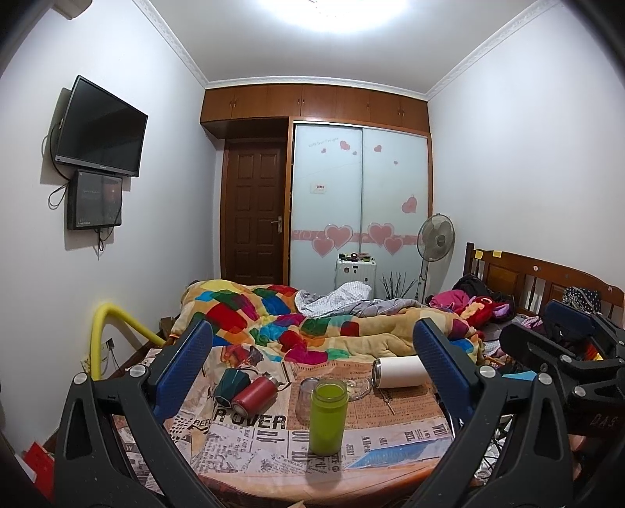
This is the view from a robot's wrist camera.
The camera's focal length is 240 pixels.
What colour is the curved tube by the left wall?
Yellow
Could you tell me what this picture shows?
A bedroom seen past dark robotic gripper arms, with newspaper and several containers in front of a colourful patchwork blanket, and a wardrobe and door behind.
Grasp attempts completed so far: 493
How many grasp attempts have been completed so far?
So far, 493 grasp attempts have been completed.
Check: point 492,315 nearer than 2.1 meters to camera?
yes
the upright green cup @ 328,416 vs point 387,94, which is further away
point 387,94
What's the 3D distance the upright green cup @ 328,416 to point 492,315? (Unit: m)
1.16 meters
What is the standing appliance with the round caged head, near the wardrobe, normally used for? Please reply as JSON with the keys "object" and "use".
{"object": "fan", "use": "blowing air to keep people cool"}
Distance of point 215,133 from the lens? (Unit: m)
2.55 meters
